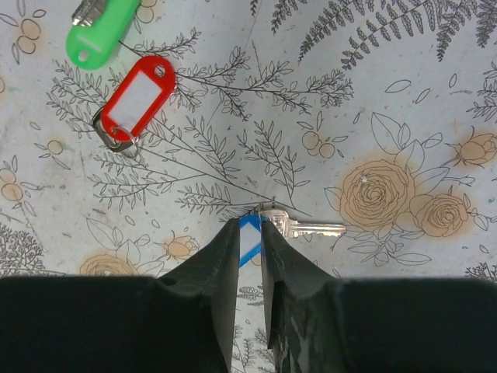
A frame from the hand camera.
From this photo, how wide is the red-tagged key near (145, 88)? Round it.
2 cm

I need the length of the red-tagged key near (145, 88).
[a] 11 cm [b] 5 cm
[b]

